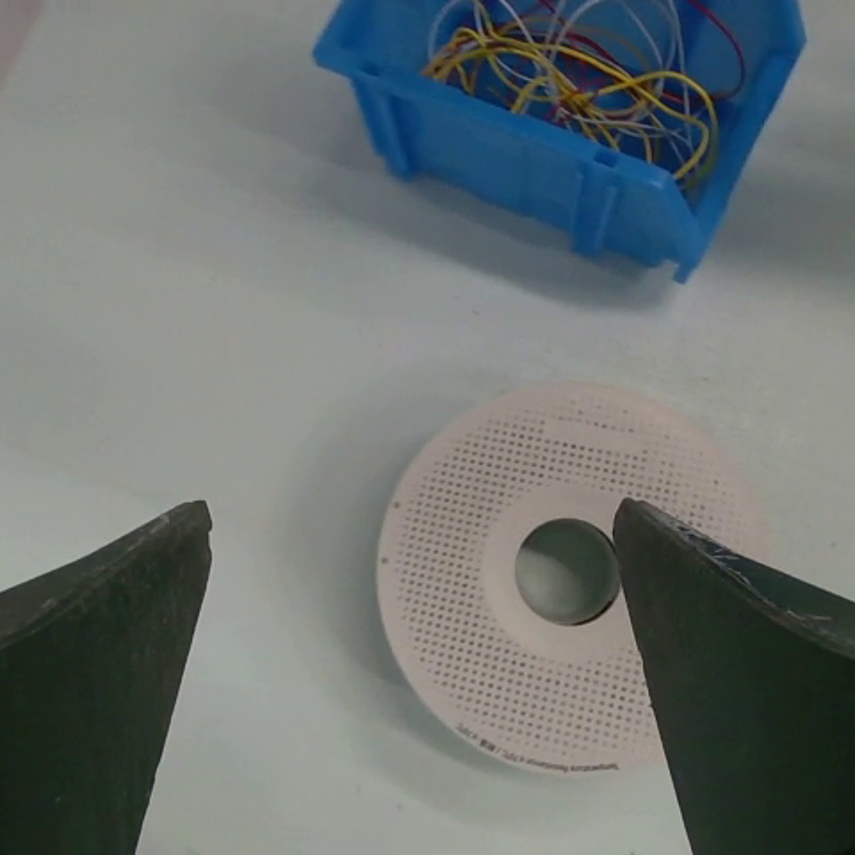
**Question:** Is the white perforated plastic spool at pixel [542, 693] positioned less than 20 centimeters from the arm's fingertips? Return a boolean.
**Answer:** False

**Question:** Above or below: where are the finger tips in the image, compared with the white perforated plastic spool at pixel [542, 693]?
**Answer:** Above

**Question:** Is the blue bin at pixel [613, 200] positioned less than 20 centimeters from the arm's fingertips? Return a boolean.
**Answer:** False

